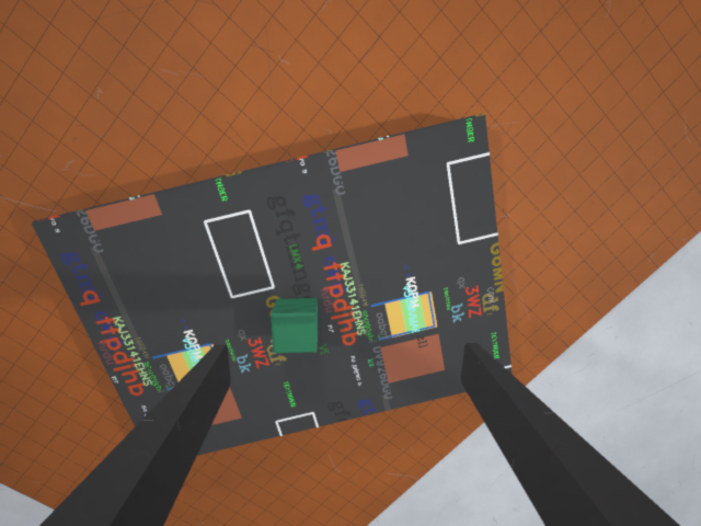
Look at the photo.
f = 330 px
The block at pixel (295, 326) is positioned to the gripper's left.
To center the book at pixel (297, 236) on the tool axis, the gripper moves 0.9 inches to the left and 1.1 inches up.
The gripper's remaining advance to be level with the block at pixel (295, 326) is 1.8 inches.
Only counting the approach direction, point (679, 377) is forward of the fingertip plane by 3.9 inches.
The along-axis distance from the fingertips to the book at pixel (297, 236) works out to 2.7 inches.
